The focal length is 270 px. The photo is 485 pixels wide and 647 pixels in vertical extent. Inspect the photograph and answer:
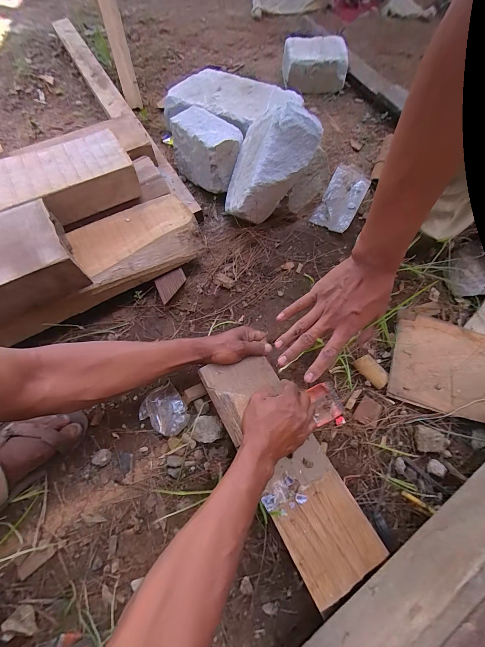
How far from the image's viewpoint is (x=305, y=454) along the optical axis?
0.435 metres

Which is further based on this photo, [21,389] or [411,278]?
[411,278]

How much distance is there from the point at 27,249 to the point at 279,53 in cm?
117.0

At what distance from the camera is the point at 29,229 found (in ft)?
1.485

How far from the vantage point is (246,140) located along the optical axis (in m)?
0.591

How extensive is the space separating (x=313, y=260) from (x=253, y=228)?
15.8 cm

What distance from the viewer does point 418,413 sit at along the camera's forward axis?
1.737 ft

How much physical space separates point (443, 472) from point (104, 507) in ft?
1.968

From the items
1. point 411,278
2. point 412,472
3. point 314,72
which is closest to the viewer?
point 412,472

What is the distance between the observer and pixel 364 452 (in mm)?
510

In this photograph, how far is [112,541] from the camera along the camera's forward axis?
17.75 inches

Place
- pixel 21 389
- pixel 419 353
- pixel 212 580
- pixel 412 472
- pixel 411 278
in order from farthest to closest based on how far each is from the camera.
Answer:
pixel 411 278, pixel 419 353, pixel 412 472, pixel 21 389, pixel 212 580

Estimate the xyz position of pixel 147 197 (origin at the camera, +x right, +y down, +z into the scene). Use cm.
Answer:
(-20.7, -27.6, 60.0)

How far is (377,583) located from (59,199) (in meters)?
0.770

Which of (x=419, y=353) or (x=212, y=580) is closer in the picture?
(x=212, y=580)

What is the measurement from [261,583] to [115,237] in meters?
0.661

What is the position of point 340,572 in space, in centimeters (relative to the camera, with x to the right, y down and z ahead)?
(13.3, 33.6, 37.1)

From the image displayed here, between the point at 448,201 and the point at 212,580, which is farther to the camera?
the point at 448,201

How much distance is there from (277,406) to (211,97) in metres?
0.779

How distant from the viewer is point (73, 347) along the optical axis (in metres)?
0.365

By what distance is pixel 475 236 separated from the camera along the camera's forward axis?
0.650 m

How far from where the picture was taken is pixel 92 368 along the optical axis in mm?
367

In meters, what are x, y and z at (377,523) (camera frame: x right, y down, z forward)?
(0.227, 0.337, 0.462)
